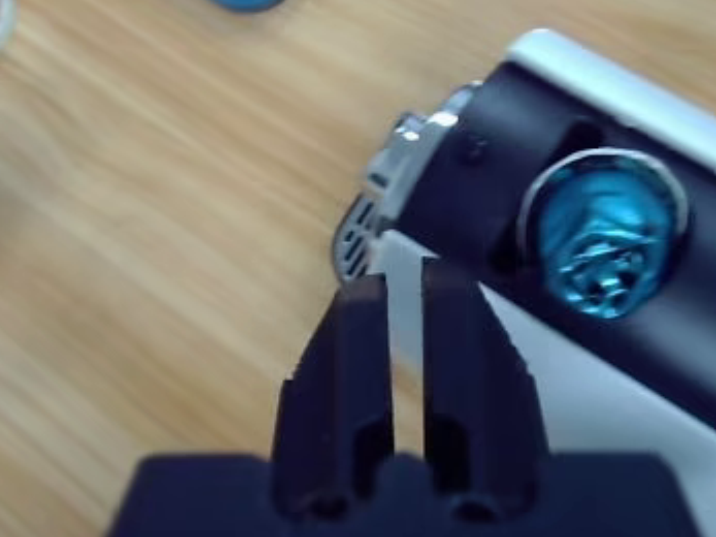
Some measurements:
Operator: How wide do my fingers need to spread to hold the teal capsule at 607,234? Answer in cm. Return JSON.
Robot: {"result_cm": 3.5}
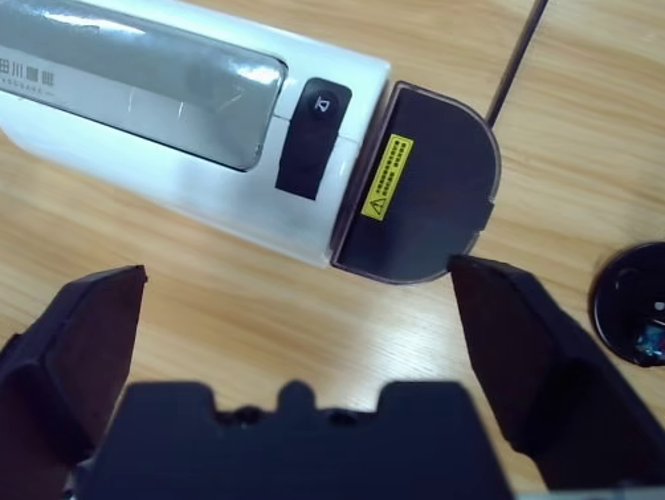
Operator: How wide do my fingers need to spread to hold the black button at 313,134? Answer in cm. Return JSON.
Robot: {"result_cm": 2.0}
